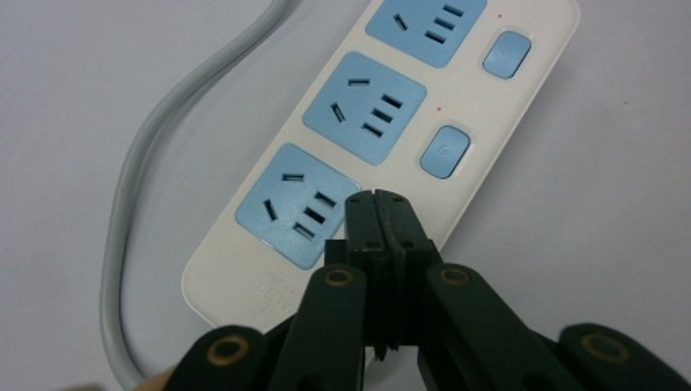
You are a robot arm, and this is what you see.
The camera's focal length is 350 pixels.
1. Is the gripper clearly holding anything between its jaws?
No, its jaws are closed together and nothing can be seen held between them.
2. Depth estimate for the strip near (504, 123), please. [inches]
4.7
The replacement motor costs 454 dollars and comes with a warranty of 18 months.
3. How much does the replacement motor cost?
454 dollars
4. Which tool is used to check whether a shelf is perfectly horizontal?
A spirit level
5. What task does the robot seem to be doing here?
Reaching toward a power strip
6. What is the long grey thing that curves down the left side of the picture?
It is a grey electrical cable.
